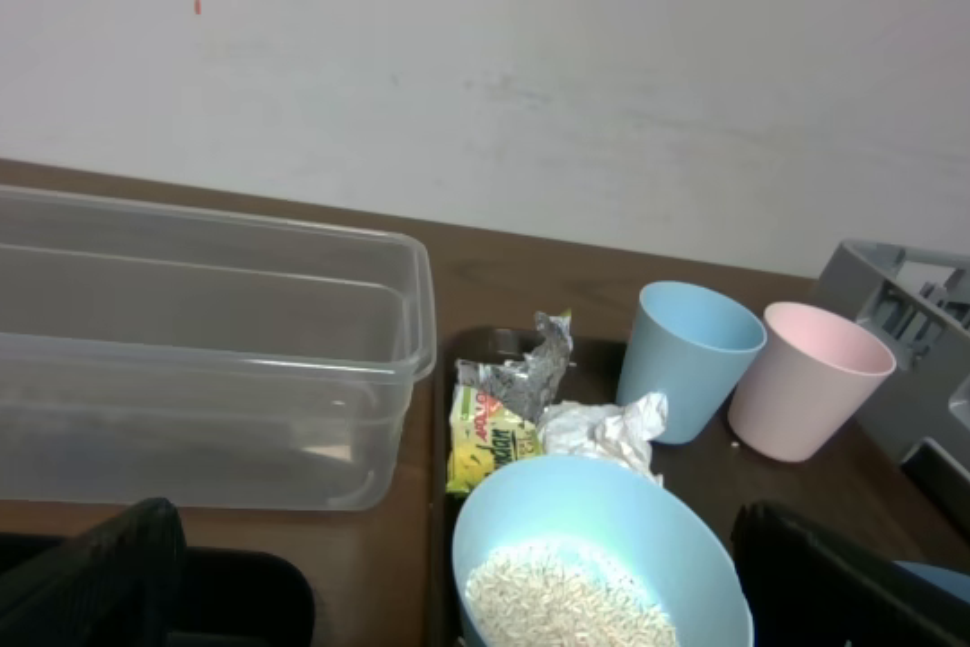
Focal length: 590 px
Measuring how far the pale pink cup at x=805, y=410 is from the white tissue at x=606, y=432, with the tape's end hooked on the white tissue at x=606, y=432, which way does the tape run across the photo: right or left? right
If the pale pink cup at x=805, y=410 were spun around to face directly away from the white tissue at x=606, y=432, which side of the picture would it be facing, left or right? right
